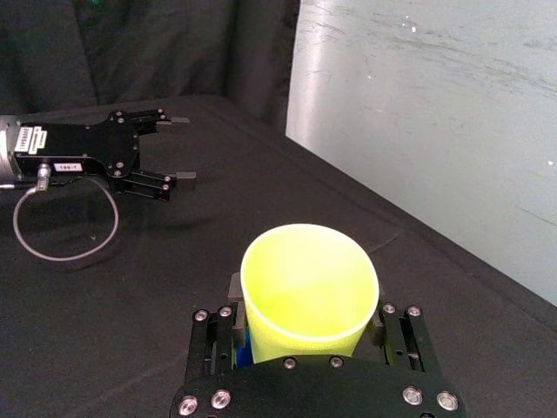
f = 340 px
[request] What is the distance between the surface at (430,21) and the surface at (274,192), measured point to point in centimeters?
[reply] 45.4
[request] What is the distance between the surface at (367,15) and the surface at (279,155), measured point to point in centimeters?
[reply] 41.0
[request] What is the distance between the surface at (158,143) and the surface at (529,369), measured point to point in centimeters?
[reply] 56.2
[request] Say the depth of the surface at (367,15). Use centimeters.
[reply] 72.9
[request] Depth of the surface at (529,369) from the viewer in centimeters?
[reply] 28.6
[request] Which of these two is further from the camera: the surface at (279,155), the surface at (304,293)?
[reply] surface at (279,155)
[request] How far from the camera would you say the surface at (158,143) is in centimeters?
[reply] 57.2
